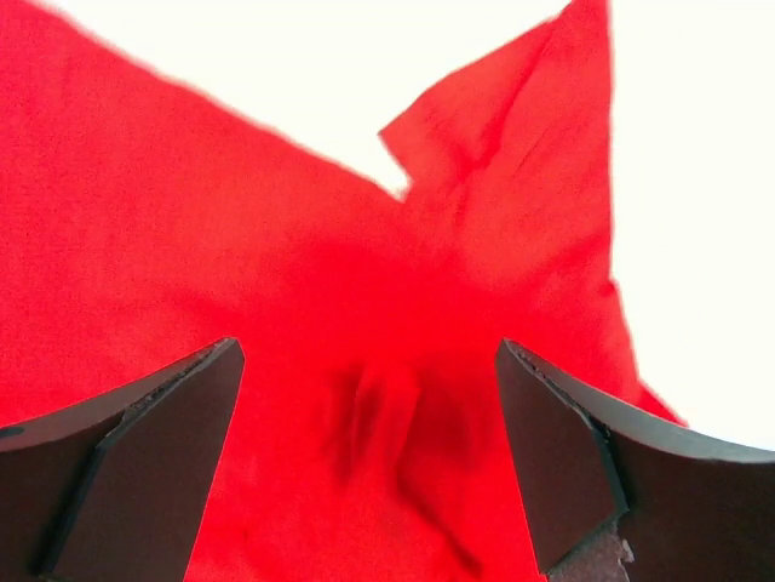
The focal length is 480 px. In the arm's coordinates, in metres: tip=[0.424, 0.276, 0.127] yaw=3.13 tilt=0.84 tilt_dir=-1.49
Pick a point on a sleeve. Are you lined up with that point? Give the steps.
Sleeve: pixel (533, 182)
Going straight down, the gripper lands at: (396, 319)
Offset right in the picture: about 0.069 m
Offset up in the picture: about 0.071 m
Picture right, in the arm's axes = (cos(yaw), sin(yaw)) = (cos(3.13), sin(3.13)) = (-1.000, 0.012)
Picture up, in the arm's axes = (-sin(yaw), cos(yaw)) = (-0.012, -1.000)
Move = offset right * picture right + offset up * picture up = 0.069 * (-1.000, 0.012) + 0.071 * (-0.012, -1.000) = (-0.070, -0.070) m
Goal = tip + move = (0.424, 0.276) + (-0.070, -0.070) = (0.354, 0.206) m
Distance to move = sqrt((-0.070)^2 + (-0.070)^2) = 0.099 m
Lined up (within 0.02 m)? 0.099 >= 0.02, so no
